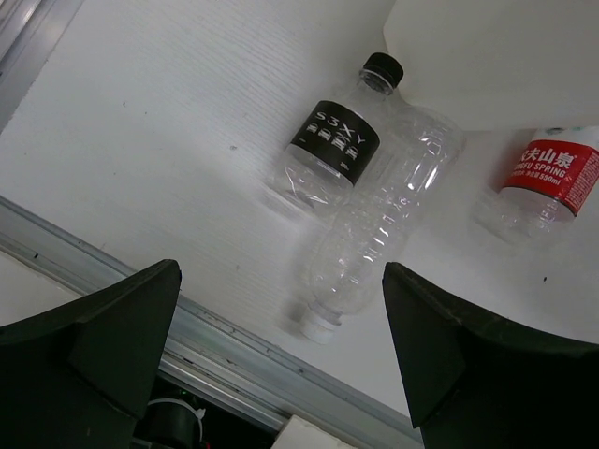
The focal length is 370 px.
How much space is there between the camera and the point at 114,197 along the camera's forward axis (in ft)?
0.999

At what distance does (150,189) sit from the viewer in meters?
0.309

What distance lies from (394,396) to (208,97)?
33.9 centimetres

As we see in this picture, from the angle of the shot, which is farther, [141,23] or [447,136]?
[447,136]

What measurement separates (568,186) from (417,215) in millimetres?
125

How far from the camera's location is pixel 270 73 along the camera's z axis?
0.312 meters

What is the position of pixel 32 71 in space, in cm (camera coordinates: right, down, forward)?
(-20.4, -12.3, 28.5)

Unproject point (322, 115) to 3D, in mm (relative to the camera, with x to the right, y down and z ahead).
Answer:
(23, -85, 276)

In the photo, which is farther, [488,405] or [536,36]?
[536,36]

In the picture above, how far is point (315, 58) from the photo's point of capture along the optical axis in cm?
31.7

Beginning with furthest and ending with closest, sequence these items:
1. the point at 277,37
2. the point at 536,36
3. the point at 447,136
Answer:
the point at 447,136, the point at 277,37, the point at 536,36

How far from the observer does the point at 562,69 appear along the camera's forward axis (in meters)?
0.177

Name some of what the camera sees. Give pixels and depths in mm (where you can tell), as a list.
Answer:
- red-labelled bottle [548, 178]: 313 mm
- clear bottle [379, 228]
- black-capped bottle [332, 140]: 272 mm

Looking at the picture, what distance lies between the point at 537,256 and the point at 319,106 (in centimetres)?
28.5

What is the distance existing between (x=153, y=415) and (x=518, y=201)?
36.8 centimetres

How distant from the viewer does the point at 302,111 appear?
1.054ft

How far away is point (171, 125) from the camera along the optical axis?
0.305 m

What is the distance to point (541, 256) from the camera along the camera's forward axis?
383mm
